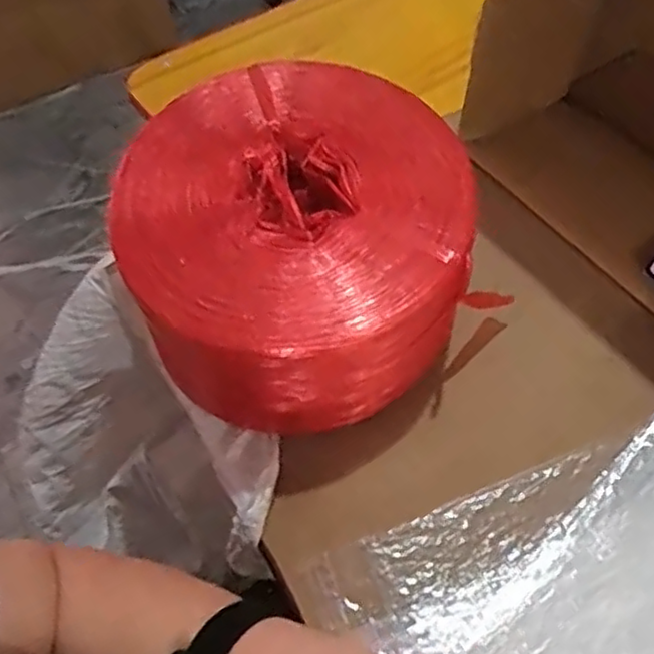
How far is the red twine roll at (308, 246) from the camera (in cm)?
52.2
